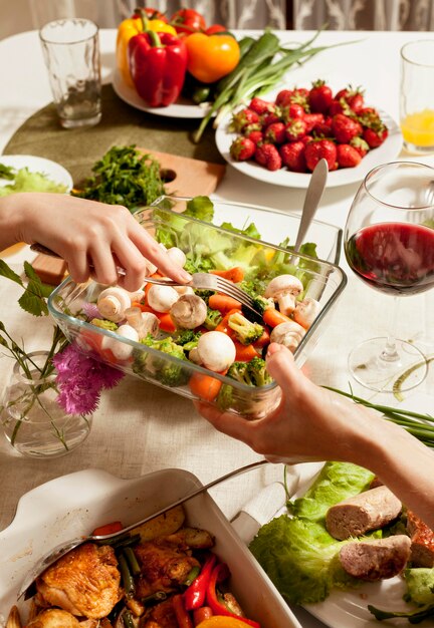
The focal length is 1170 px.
Who's closer to the camera, the serving spoon at x=101, y=538 or the white dinner plate at x=304, y=179? Answer in a sentence.
Answer:
The serving spoon is nearer.
please estimate depth for the glass baking dish at x=165, y=363
Answer in a sentence.
Answer:
The glass baking dish at x=165, y=363 sits about 1.1 m away.
Please report the distance between the lens and the white plate of strawberries at x=308, y=136. Answer in a sentence.
Answer:
The depth is 1.5 m.
Is the camera closer to the metal fork than to the surface at x=414, y=479? Yes or no?
Answer:
no
The serving spoon at x=101, y=538 is how far from the white plate of strawberries at x=308, y=136? Tell me briefly.
Answer:
Approximately 0.7 m.
Of the surface at x=428, y=375 and the surface at x=44, y=138, is the latter farther from the camera? Yes or no?
Answer:
yes
